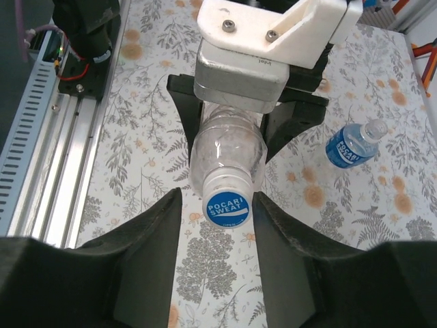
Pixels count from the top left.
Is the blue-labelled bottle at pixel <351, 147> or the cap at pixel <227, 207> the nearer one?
cap

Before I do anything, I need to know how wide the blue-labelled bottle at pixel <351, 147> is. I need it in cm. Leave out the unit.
6.0

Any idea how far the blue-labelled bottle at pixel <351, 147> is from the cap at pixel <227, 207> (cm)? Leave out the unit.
31.1

